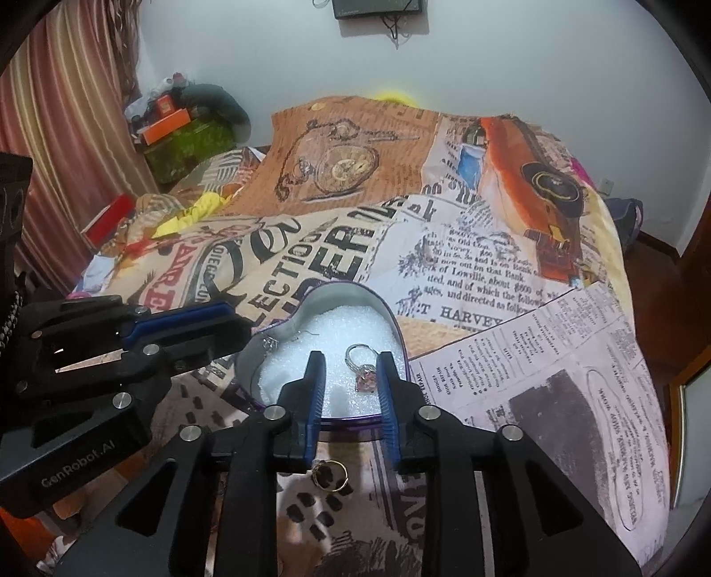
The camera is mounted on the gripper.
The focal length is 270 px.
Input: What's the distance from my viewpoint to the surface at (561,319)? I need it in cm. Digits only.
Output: 16.5
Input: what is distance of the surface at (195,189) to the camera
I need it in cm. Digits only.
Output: 88.5
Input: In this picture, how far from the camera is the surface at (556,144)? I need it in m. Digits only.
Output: 0.429
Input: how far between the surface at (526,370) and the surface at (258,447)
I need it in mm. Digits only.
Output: 164
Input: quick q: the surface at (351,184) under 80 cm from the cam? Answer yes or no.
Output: Yes
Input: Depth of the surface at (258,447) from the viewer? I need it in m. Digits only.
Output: 0.063
